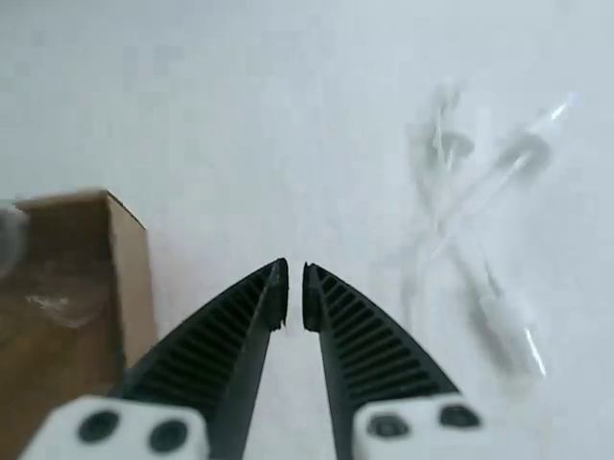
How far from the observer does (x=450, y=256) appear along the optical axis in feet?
0.837

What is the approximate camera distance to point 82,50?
294mm

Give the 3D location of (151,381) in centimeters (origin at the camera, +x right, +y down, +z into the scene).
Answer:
(-3.3, 3.0, 8.6)

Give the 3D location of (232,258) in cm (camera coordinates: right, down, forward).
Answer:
(-4.8, 1.6, 25.0)

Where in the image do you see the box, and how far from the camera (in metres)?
(106,279), 0.246 metres

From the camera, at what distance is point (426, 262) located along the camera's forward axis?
0.832 feet

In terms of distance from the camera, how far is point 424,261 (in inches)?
9.98

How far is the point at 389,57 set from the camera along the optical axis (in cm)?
30.2

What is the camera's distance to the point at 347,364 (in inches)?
3.73

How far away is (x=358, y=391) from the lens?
0.286 ft

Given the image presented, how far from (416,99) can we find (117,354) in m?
0.241

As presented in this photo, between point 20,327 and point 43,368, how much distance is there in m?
0.027

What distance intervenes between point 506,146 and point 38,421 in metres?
0.312

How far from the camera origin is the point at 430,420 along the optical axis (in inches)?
2.87

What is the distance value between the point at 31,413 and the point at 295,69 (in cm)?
25.4
